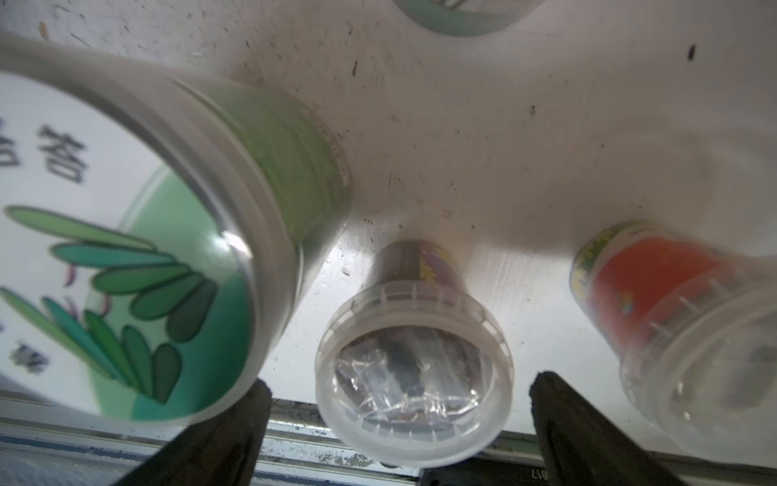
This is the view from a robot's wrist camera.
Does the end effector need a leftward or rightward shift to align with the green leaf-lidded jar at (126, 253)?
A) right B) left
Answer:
B)
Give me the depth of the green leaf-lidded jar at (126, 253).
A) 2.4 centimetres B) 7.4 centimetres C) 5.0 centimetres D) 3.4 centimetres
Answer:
C)
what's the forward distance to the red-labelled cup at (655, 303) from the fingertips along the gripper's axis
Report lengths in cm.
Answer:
1.3 centimetres
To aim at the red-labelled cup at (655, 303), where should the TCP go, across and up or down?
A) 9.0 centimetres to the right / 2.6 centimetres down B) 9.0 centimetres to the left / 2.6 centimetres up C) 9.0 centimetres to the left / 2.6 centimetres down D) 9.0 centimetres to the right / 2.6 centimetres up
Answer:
D)
